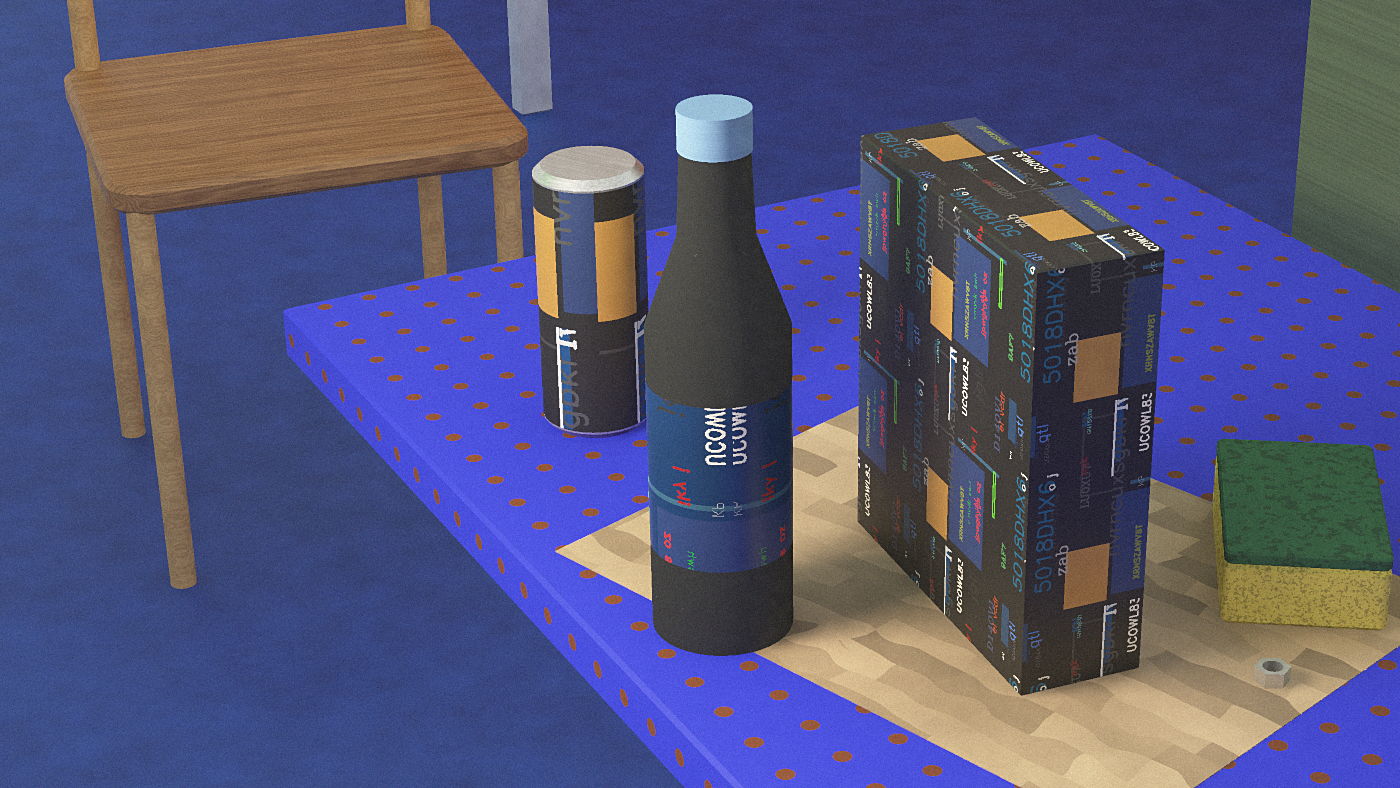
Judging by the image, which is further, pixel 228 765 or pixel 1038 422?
pixel 228 765

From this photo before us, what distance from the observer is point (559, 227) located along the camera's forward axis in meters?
1.254

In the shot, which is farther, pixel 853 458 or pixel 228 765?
pixel 228 765

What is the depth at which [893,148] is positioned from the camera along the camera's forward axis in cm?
112.3

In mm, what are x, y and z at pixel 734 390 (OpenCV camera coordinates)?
(14, -1, 1067)

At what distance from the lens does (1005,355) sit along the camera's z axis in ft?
3.424

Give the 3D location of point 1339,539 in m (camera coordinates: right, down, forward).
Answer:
(0.268, 0.061, 1.128)

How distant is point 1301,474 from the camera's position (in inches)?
46.48

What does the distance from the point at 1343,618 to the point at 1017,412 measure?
19.0 cm

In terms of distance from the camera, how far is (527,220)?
3.792 m

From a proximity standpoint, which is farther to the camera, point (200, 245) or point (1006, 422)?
point (200, 245)

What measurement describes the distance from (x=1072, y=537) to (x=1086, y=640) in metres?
0.050

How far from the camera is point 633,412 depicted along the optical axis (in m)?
1.301

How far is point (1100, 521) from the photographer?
1.065 meters

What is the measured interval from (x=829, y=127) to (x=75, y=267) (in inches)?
45.72

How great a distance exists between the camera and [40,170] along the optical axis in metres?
4.004

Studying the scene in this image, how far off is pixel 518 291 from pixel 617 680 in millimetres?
388
